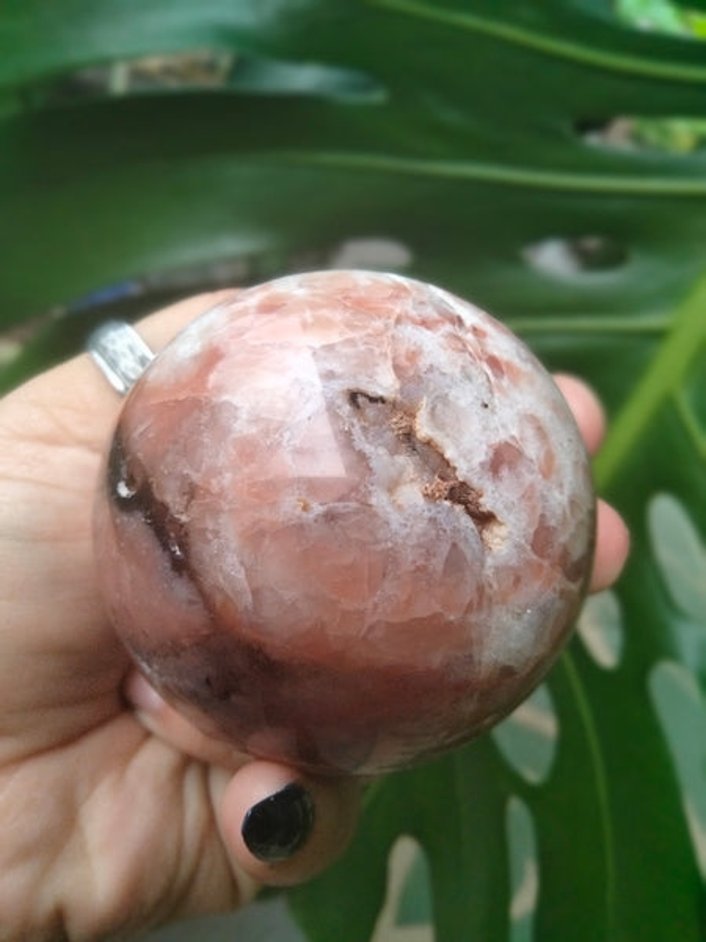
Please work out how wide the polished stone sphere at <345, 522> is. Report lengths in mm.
67mm wide.
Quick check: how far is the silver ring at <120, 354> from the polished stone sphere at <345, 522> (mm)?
Roughly 76mm in a straight line.
